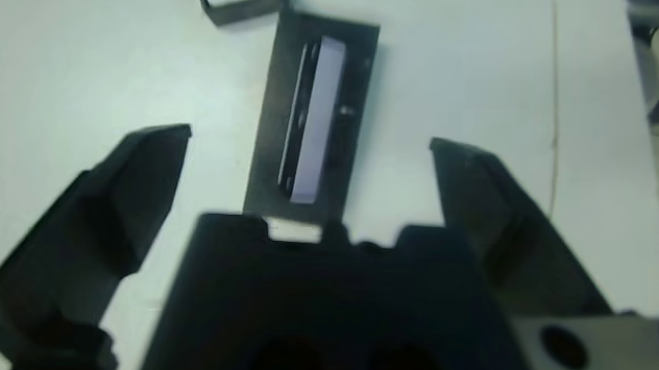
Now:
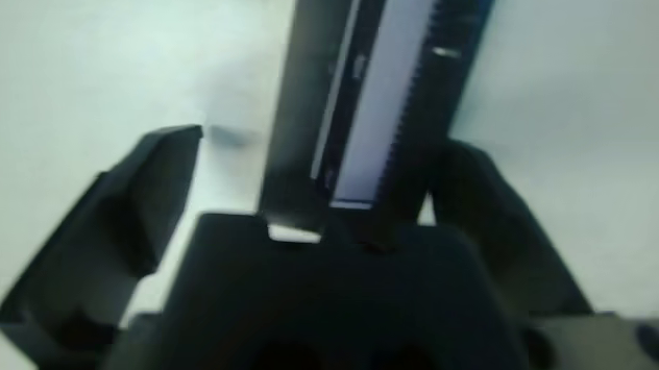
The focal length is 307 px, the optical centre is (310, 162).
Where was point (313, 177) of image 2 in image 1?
[278, 183]
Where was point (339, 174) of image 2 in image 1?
[294, 182]
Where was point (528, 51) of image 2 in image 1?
[405, 111]
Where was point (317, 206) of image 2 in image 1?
[279, 200]
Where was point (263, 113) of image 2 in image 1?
[249, 148]
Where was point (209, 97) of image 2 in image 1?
[215, 139]
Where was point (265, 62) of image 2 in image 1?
[251, 118]
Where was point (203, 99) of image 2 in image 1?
[212, 140]
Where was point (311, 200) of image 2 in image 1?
[275, 196]
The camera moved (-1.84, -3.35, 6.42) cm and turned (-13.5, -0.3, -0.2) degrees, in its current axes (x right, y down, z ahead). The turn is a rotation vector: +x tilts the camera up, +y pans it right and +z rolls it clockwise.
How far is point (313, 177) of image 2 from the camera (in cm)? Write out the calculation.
Match in image 1: (278, 183)
Lens distortion: small
Without the rotation = (278, 183) rotated by (13.5, 0.3, 0.2) degrees = (279, 110)
Shift in y = 110 - 177 = -67 px
Pixels from centre = 110 - 162 = -52 px
Depth = (focal length * move down - pixels from centre * move ahead) / shift = (307 * (-3.35) - (-52) * 6.42) / (-67) = (-1028.45 - (-333.84)) / (-67) = -694.61 / (-67) = 10.4 cm
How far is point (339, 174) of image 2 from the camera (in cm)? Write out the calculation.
Match in image 1: (294, 182)
Lens distortion: small
Without the rotation = (294, 182) rotated by (13.5, 0.3, 0.2) degrees = (295, 109)
Shift in y = 109 - 174 = -65 px
Pixels from centre = 109 - 162 = -53 px
Depth = (focal length * move down - pixels from centre * move ahead) / shift = (307 * (-3.35) - (-53) * 6.42) / (-65) = (-1028.45 - (-340.26)) / (-65) = -688.19 / (-65) = 10.6 cm
